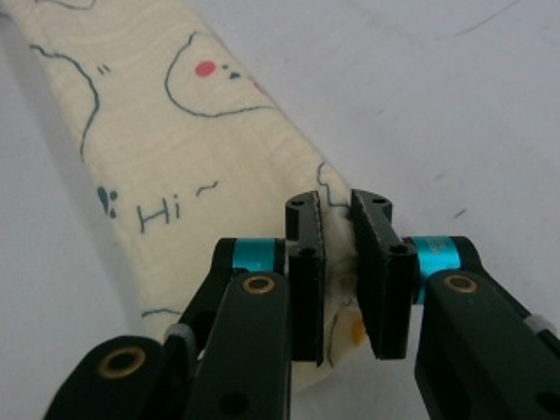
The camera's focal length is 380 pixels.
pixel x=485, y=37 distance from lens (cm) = 15
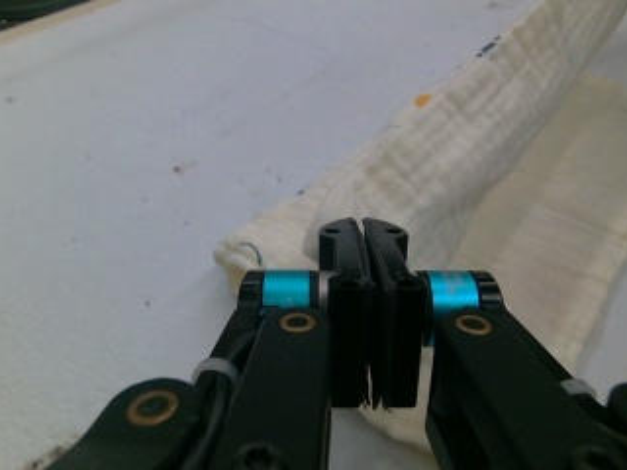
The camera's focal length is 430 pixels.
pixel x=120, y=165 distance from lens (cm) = 25
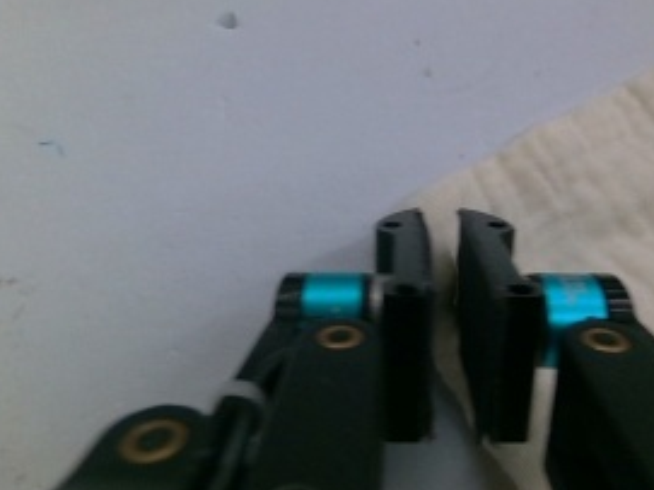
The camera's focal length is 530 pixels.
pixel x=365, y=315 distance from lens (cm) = 8
